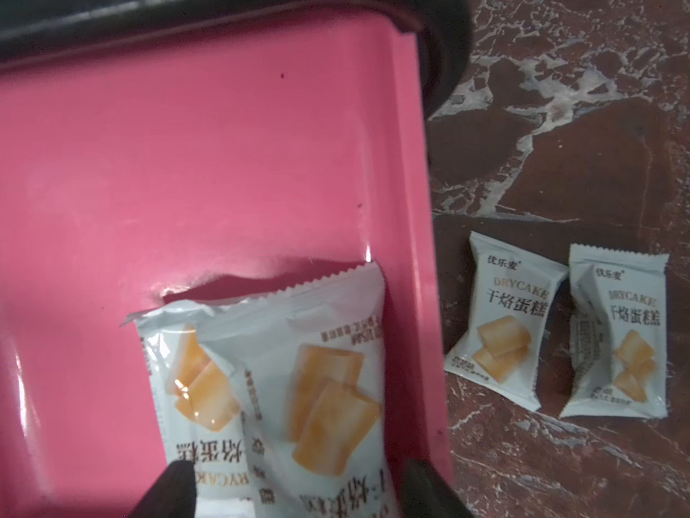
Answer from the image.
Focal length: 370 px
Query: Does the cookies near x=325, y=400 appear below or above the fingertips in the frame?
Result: In the frame, the cookies near x=325, y=400 is above the fingertips.
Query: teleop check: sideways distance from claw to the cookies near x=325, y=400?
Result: Probably 7 millimetres to the right.
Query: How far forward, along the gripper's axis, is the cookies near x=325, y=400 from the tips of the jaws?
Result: Roughly 14 millimetres.
